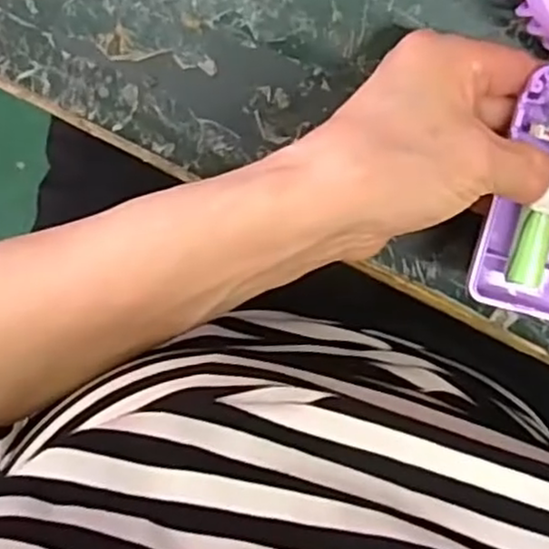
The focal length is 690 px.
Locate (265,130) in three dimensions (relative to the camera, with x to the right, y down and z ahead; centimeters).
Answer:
(-0.4, -6.1, 28.4)

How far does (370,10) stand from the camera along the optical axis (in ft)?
0.873

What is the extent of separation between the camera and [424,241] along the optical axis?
301 mm

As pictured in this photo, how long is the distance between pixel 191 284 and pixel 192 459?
57 millimetres

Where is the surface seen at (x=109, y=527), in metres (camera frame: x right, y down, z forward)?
(-0.042, 0.063, 0.194)

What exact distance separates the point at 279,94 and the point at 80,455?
154 millimetres

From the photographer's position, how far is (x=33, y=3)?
10.53 inches

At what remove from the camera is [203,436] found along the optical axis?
0.709 feet

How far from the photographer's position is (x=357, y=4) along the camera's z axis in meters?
0.265

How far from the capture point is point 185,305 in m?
0.250

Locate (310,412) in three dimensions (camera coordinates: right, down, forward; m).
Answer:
(0.011, 0.040, 0.224)

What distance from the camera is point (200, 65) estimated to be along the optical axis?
0.275 m

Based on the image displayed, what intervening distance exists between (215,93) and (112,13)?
53 mm

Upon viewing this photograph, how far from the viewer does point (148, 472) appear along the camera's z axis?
208 mm

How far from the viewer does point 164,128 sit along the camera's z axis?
285mm
